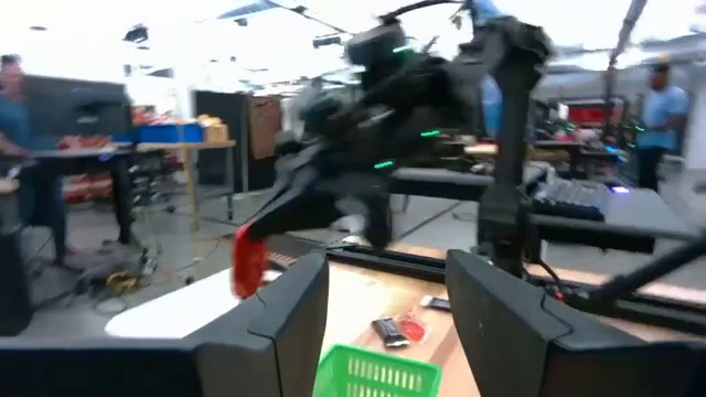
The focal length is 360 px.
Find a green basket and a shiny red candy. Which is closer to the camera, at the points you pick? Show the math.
Green basket: pixel (359, 373), depth ~ 35.6 cm
Shiny red candy: pixel (248, 249), depth ~ 30.6 cm
Compare the depths: 30.6 < 35.6
Closer to the camera: shiny red candy
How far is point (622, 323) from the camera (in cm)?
50.2
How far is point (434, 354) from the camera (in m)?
0.441
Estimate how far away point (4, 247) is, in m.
2.006
